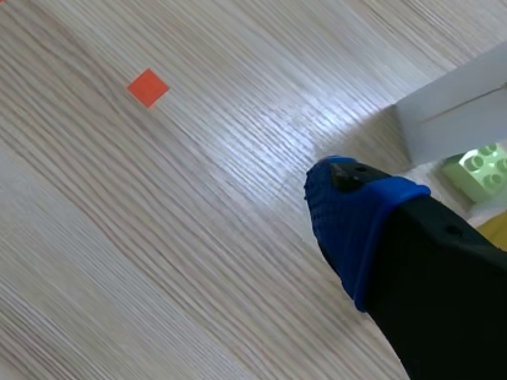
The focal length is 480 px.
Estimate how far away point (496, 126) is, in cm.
25.6
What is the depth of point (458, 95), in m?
0.277
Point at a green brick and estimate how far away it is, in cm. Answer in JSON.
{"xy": [480, 172], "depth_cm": 31.4}
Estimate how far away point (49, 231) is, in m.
0.285
